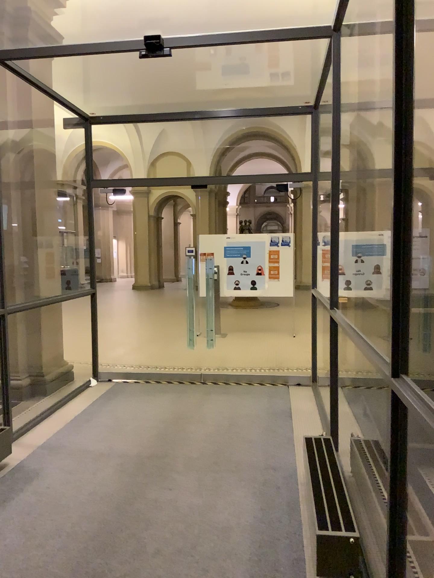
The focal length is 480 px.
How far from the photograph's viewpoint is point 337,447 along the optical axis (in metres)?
3.15

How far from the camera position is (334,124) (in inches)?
141

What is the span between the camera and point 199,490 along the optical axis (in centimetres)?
319

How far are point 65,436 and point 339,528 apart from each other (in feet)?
8.61

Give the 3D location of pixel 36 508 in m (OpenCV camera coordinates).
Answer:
(-1.12, 1.41, 3.00)

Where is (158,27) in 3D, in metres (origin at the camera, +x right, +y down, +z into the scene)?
(-0.43, -1.89, 3.55)

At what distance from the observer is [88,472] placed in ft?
11.4

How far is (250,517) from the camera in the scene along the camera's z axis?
2857mm

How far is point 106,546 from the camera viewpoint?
8.53 ft

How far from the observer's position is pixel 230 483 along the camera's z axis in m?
3.27

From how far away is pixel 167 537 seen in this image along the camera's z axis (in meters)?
2.68

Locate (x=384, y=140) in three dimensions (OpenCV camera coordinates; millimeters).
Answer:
(1748, -1484, 4988)

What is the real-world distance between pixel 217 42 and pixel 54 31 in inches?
47.8

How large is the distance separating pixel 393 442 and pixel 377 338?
0.68 meters

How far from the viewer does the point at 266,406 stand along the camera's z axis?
15.9ft
